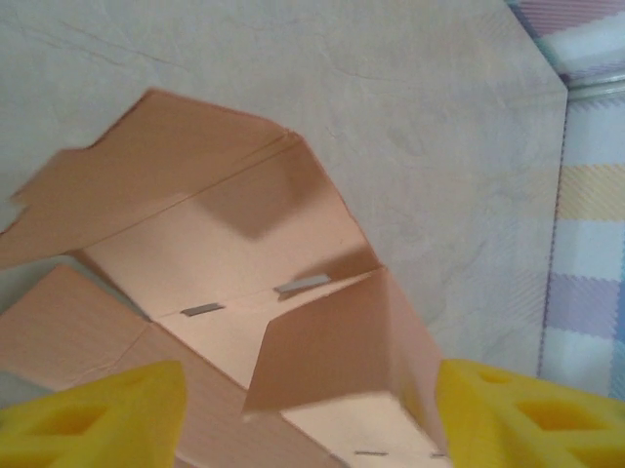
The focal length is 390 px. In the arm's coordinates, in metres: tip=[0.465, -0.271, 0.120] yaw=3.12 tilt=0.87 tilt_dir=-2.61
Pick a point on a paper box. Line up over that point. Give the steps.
Paper box: at (205, 210)
Where the gripper would land: (310, 380)
Error right in the picture ~ -0.008 m
Error up in the picture ~ 0.042 m
Picture right, in the arm's axes = (cos(yaw), sin(yaw)) = (cos(3.12), sin(3.12)) = (-1.000, 0.022)
Picture up, in the arm's axes = (-sin(yaw), cos(yaw)) = (-0.022, -1.000)
Move = error right * picture right + error up * picture up = -0.008 * (-1.000, 0.022) + 0.042 * (-0.022, -1.000) = (0.007, -0.042) m
Goal = tip + move = (0.465, -0.271) + (0.007, -0.042) = (0.472, -0.313) m
Length of the move = sqrt(0.007**2 + (-0.042)**2) = 0.043 m
Already lined up (within 0.02 m)? 0.043 >= 0.02, so no
